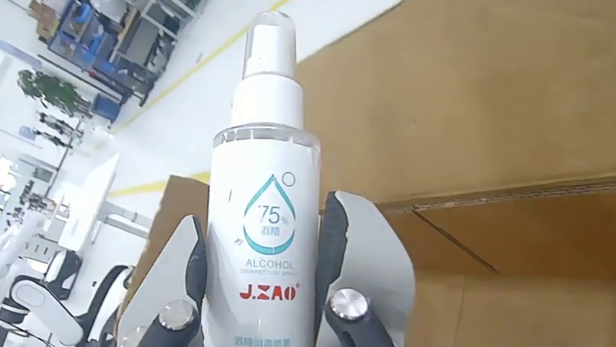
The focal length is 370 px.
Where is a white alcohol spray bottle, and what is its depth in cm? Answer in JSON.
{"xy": [261, 243], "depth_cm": 11.0}
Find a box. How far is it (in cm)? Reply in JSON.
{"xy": [538, 100], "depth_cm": 17.0}
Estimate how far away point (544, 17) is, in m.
0.153
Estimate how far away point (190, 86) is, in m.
3.772
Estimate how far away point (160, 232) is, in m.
0.313
